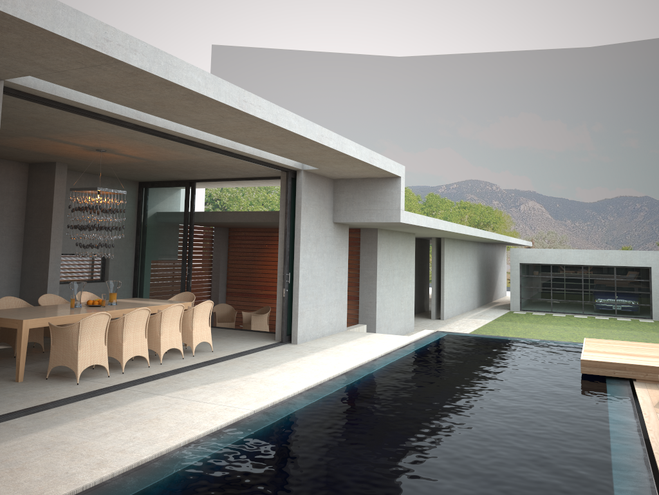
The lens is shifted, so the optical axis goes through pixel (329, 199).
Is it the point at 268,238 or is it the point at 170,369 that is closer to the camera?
the point at 170,369

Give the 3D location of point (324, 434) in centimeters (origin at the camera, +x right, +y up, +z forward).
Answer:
(-5, -224, 544)

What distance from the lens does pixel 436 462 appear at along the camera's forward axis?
15.6 feet

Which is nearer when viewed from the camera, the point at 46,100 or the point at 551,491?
the point at 551,491

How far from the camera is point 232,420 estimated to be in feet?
19.0

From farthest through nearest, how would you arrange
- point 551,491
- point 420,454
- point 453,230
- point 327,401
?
1. point 453,230
2. point 327,401
3. point 420,454
4. point 551,491

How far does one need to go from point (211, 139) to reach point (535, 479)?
19.4 feet

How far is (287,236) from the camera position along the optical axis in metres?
10.7

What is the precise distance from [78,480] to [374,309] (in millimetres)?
10603

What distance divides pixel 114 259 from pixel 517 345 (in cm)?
886

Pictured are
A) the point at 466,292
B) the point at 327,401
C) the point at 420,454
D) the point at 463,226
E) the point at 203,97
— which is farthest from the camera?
the point at 466,292

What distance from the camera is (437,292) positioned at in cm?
2113

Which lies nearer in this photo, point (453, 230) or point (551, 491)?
point (551, 491)

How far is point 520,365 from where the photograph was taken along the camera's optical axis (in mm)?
9159

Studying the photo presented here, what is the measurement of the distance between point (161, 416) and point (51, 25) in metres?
3.90

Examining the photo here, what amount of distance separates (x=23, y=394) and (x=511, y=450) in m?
5.28

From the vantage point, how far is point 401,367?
8.69 meters

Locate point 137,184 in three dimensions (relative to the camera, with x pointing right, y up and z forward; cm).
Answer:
(-457, 36, 1353)

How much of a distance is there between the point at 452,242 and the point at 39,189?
15.2 metres

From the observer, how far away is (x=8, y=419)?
5.59m

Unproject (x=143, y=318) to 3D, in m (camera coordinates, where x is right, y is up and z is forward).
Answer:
(-2.62, -1.68, 8.02)

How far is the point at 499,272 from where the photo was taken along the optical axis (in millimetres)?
32163

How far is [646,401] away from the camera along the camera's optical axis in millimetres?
6989
